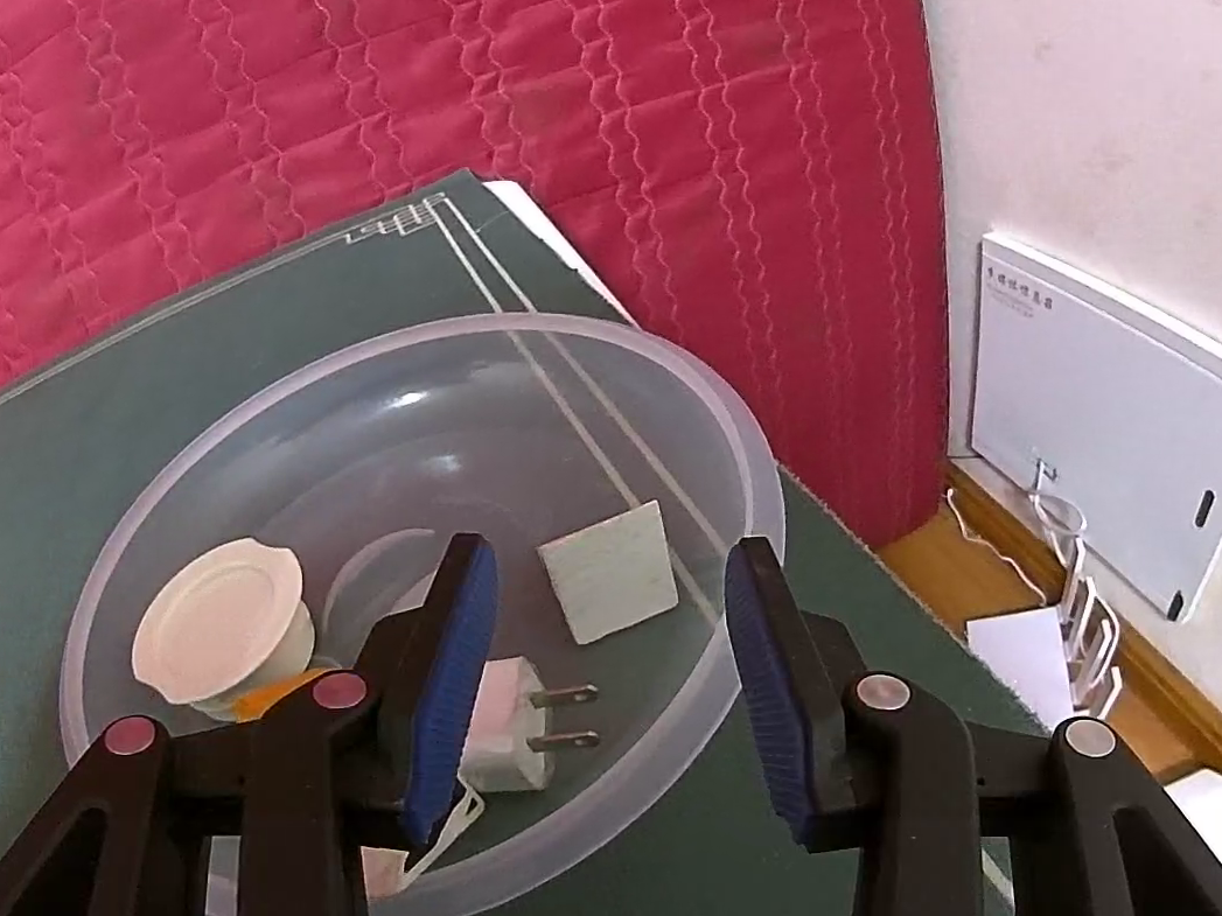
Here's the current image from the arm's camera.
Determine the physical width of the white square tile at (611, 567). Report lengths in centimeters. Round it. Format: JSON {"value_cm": 3}
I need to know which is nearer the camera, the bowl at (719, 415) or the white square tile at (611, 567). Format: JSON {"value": "white square tile"}
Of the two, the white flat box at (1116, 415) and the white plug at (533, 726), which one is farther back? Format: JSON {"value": "white flat box"}
